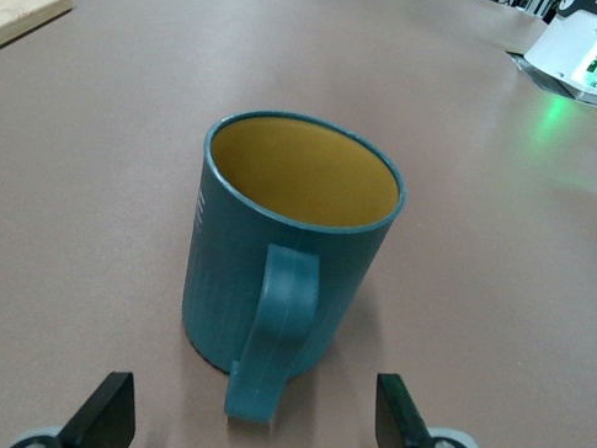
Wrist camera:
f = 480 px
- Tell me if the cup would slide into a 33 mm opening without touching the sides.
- No.
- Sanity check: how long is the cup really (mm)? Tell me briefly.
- close to 116 mm
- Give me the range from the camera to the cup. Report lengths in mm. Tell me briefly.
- Roughly 230 mm from the viewpoint.
